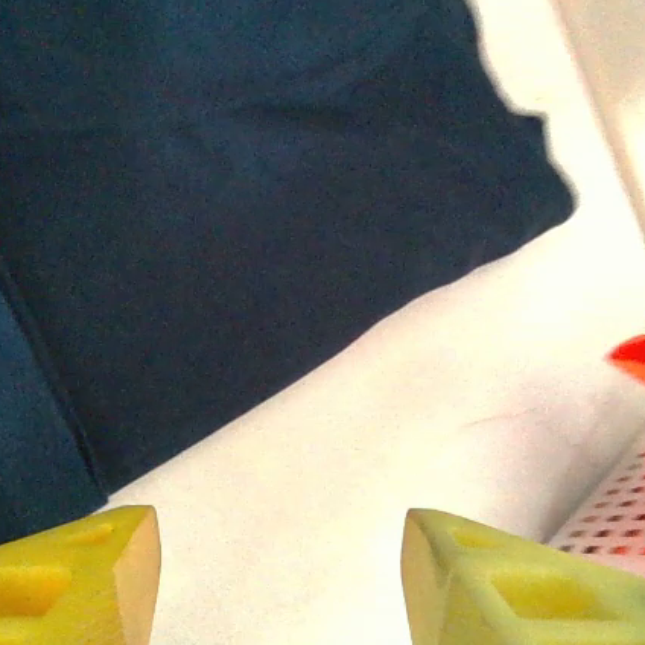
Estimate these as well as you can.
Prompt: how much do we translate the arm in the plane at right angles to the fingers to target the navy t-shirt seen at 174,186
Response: Left 0.04 m, up 0.02 m

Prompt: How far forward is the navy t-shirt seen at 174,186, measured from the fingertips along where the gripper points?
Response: About 0.13 m

